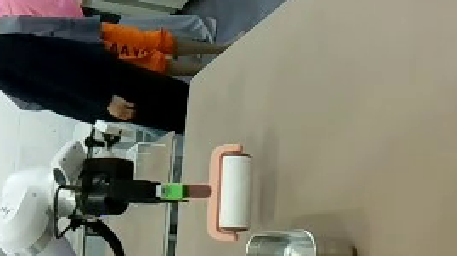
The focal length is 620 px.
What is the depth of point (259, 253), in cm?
77.0
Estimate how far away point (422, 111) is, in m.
0.572
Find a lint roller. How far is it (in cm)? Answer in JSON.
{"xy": [231, 166], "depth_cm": 84.1}
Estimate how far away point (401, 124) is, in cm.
59.8
